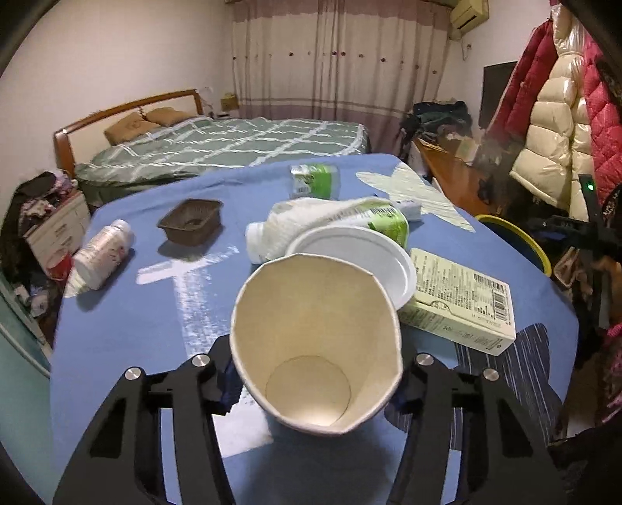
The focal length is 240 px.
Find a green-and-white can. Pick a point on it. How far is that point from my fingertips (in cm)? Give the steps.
Where the fingertips would meet: pixel (308, 318), depth ≈ 13.1 cm
Green-and-white can: pixel (315, 180), depth ≈ 32.1 cm
Forward = object depth - fingertip depth = 32.1 - 13.1 = 19.0 cm
Right of the fingertips ≈ 0.9 cm
Down from the fingertips ≈ -14.0 cm
Total distance = √(forward² + right² + down²) = √(19.0² + 0.9² + (-14.0)²) = 23.6 cm
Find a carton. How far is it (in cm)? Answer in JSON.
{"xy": [462, 298], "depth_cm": 16.6}
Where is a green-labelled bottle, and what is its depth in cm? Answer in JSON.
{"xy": [388, 224], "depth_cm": 20.2}
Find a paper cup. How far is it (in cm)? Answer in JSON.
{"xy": [316, 350], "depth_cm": 13.4}
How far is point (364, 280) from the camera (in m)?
0.105
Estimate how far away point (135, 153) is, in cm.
127.4
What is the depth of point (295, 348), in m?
0.132
